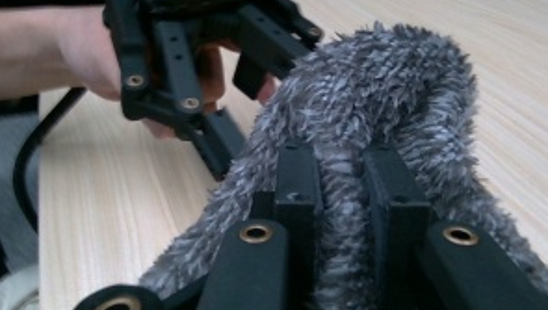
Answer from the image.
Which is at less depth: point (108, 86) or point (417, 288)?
point (417, 288)
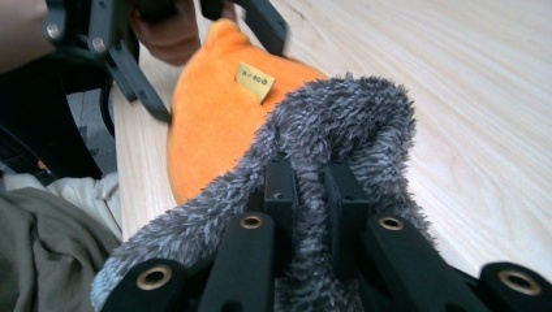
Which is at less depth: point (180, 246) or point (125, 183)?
point (180, 246)
